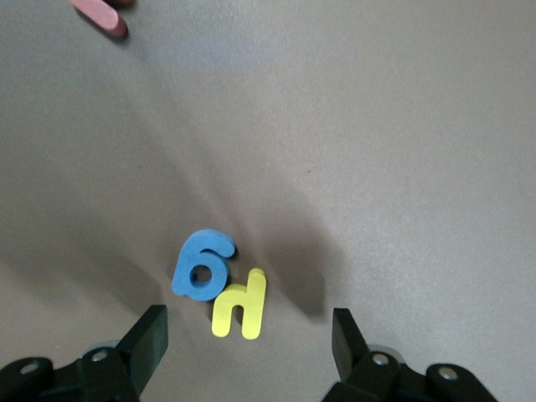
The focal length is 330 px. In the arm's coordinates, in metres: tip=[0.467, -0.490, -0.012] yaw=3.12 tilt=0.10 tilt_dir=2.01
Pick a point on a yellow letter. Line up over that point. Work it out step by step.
Yellow letter: at (248, 296)
Going straight down, the gripper lands at: (250, 327)
Gap right in the picture ≈ 0.001 m
Gap up in the picture ≈ 0.023 m
Picture right, in the arm's axes = (cos(yaw), sin(yaw)) = (cos(3.12), sin(3.12)) = (-1.000, 0.022)
Picture up, in the arm's axes = (-sin(yaw), cos(yaw)) = (-0.022, -1.000)
Move = gap right × picture right + gap up × picture up = 0.001 × (-1.000, 0.022) + 0.023 × (-0.022, -1.000) = (-0.002, -0.023) m
New position = tip + move = (0.467, -0.490) + (-0.002, -0.023) = (0.465, -0.513) m
Length of the move = √((-0.002)² + (-0.023)²) = 0.023 m
Already lined up (within 0.02 m)? 0.023 ≥ 0.02, so no
